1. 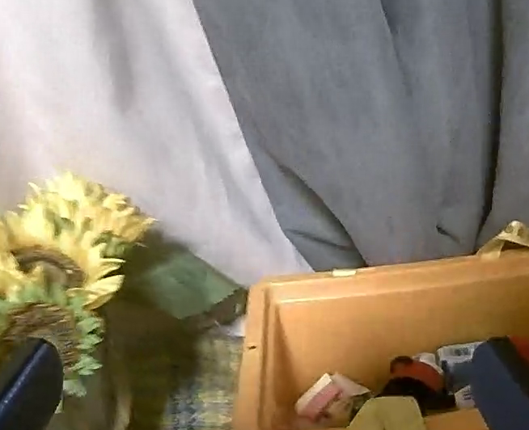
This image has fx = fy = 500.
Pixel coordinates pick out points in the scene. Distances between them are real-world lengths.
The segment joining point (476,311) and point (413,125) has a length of 17.6 centimetres.
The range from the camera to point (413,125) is 37.3 centimetres.
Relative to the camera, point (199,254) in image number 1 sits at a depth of 44.7 centimetres.
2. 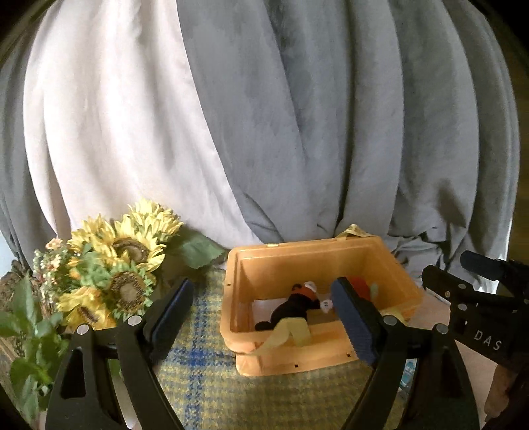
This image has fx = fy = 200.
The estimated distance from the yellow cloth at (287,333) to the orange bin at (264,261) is 17.3 centimetres.
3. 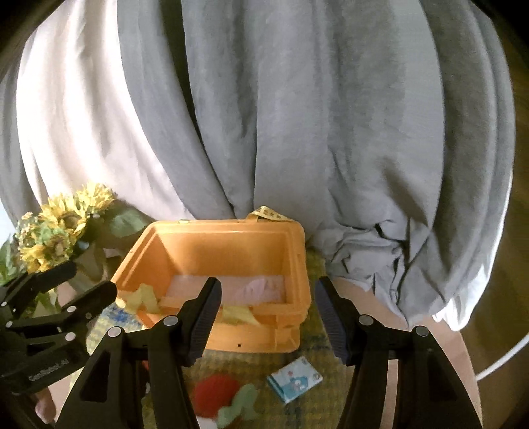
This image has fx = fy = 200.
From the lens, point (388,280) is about 38.1 centimetres away.
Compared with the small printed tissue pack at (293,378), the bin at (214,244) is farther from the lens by 14.7 centimetres.
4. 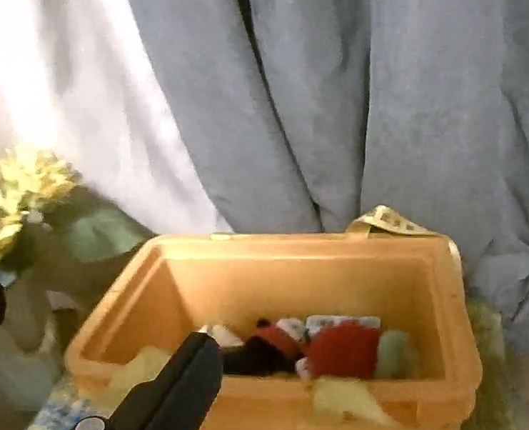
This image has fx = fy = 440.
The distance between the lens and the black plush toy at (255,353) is 38.4 centimetres.
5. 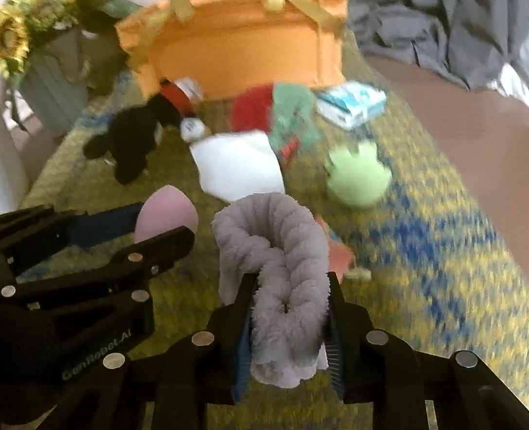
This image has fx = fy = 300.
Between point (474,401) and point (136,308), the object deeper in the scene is point (136,308).
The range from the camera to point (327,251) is 10.8 centimetres.
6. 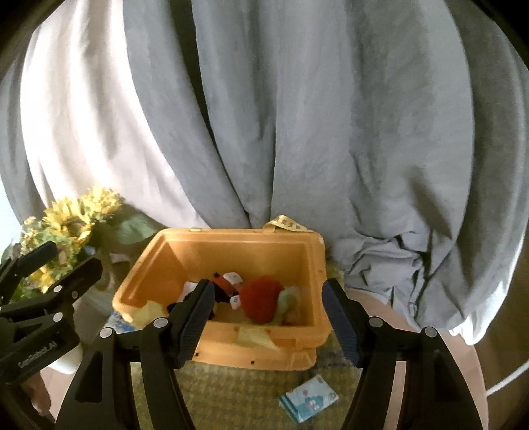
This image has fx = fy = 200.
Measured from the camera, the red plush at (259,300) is 27.4 centimetres away.
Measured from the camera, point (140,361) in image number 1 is 48.3 centimetres away.
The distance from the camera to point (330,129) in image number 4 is 37.3 centimetres.
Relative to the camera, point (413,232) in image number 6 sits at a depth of 31.4 centimetres.
